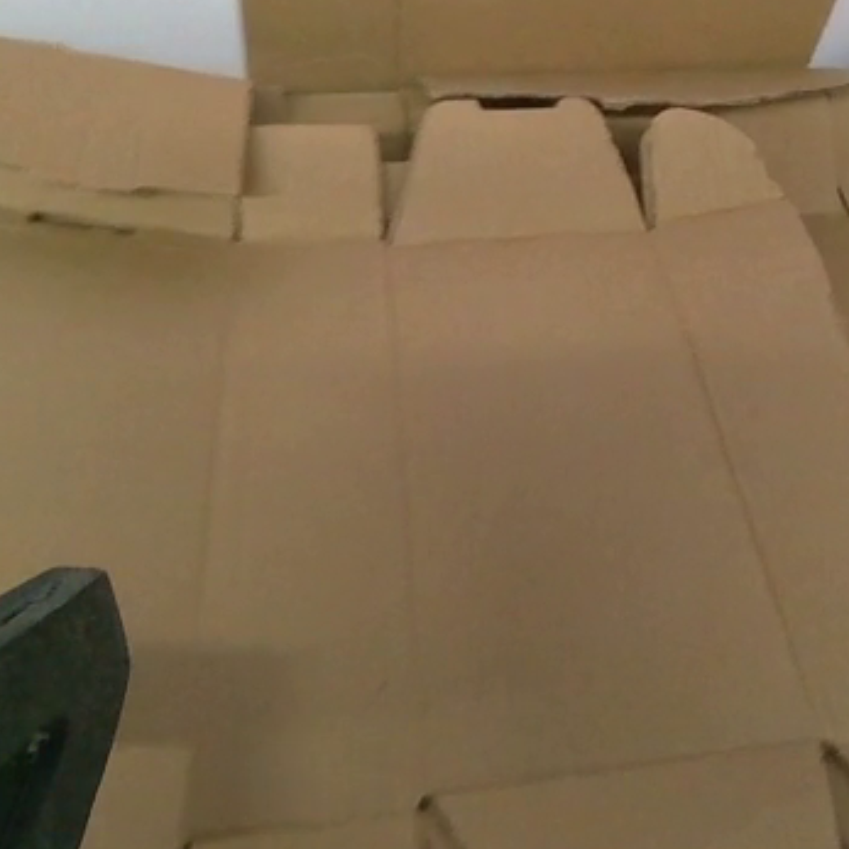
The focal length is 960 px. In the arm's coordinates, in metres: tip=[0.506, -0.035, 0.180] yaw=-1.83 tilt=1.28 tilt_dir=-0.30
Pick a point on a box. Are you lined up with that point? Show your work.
Box: at (559, 395)
Going straight down, the gripper lands: below the picture
Offset right in the picture ~ 0.018 m
Offset up in the picture ~ 0.137 m
Picture right, in the arm's axes = (cos(yaw), sin(yaw)) = (cos(-1.83), sin(-1.83)) = (-0.256, -0.967)
Picture up, in the arm's axes = (-sin(yaw), cos(yaw)) = (0.967, -0.256)
Move = offset right * picture right + offset up * picture up = 0.018 * (-0.256, -0.967) + 0.137 * (0.967, -0.256) = (0.128, -0.052) m
Target = tip + move = (0.506, -0.035) + (0.128, -0.052) = (0.634, -0.087) m
Distance to move = sqrt(0.128**2 + (-0.052)**2) = 0.138 m
Lined up (within 0.02 m)? 0.138 >= 0.02, so no
